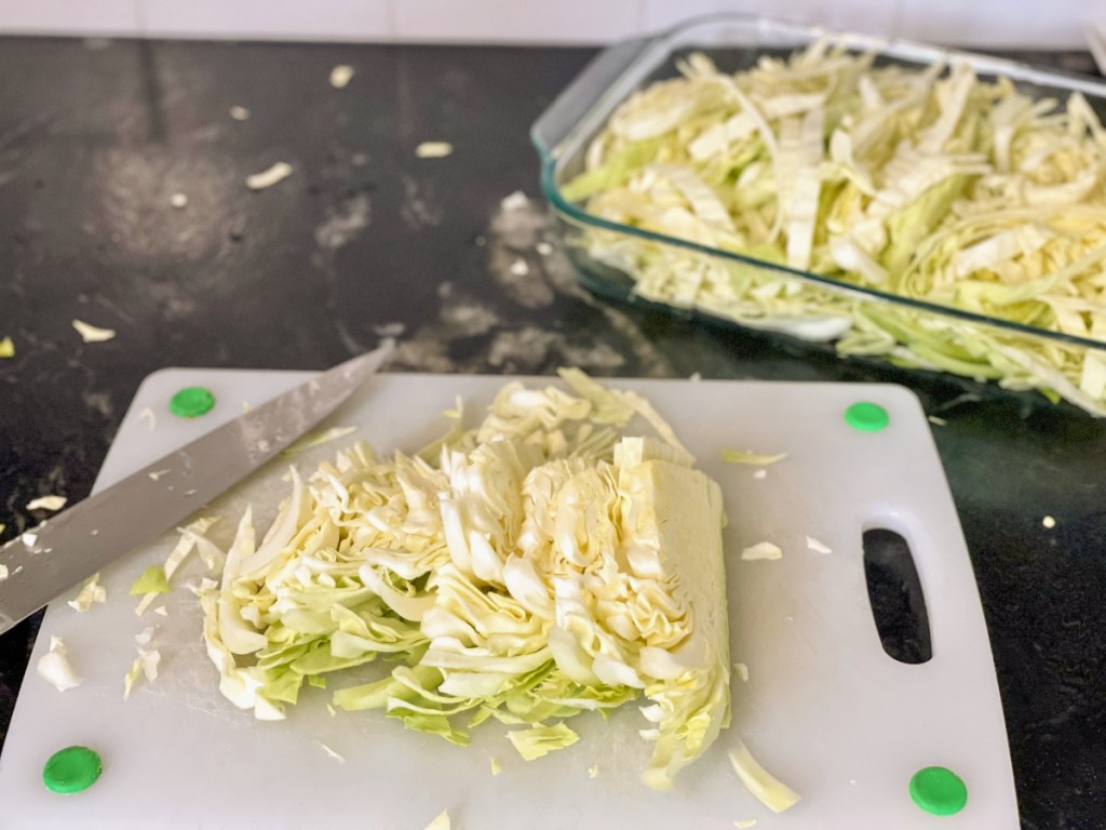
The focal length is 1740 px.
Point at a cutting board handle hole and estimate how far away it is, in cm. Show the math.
Position in the image: (895, 597)
Endpoints: (878, 527), (914, 664)
Size in pixels = √((914 - 878)² + (664 - 527)²) = 142 px
Actual size ≈ 5.3 cm
Distance = focal length × actual size / size in pixels = 1740 × 5.3 / 142 = 64.9 cm
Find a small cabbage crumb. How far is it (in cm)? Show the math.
Position in the image: (318, 439)
Endpoints: (281, 452), (356, 427)
Size in pixels = √((356 - 281)² + (452 - 427)²) = 79 px
Actual size ≈ 3.2 cm
Distance = focal length × actual size / size in pixels = 1740 × 3.2 / 79 = 70.5 cm
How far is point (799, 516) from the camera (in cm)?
67.0
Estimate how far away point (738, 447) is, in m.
0.699
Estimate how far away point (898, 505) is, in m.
0.674
